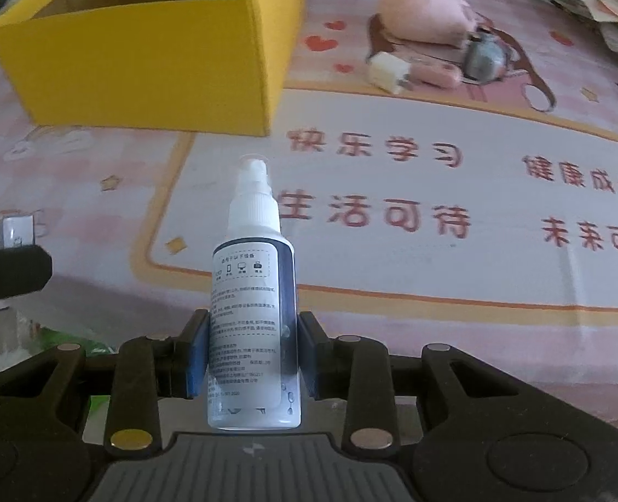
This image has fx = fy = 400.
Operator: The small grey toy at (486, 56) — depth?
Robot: roughly 33.2 cm
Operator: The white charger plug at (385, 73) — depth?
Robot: roughly 32.7 cm
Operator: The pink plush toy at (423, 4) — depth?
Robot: roughly 33.9 cm
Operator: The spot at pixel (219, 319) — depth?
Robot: roughly 12.9 cm
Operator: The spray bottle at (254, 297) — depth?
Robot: roughly 13.0 cm
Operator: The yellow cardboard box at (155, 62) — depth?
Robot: roughly 25.2 cm
